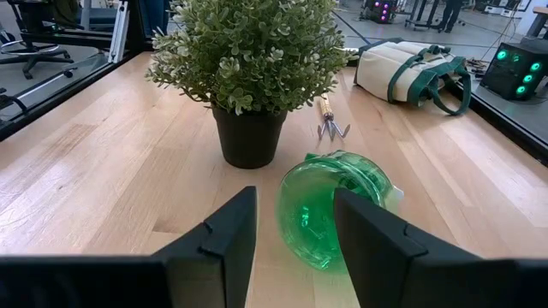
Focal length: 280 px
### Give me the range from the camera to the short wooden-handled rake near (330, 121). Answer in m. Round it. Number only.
0.44

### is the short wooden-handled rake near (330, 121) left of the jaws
nope

